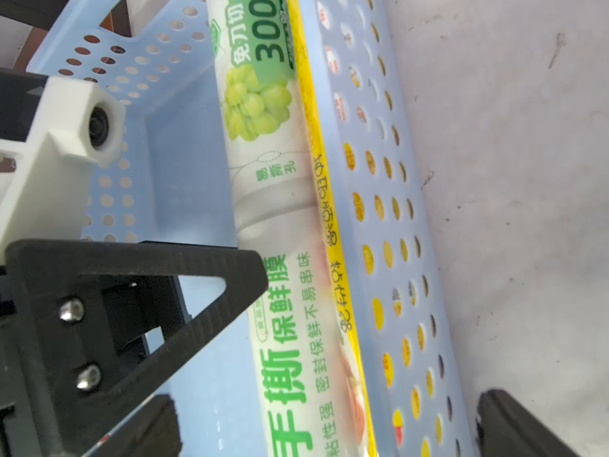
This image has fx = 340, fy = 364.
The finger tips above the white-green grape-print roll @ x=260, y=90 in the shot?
No.
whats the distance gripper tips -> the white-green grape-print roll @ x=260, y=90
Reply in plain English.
The fingertips are 0.129 m from the white-green grape-print roll @ x=260, y=90.
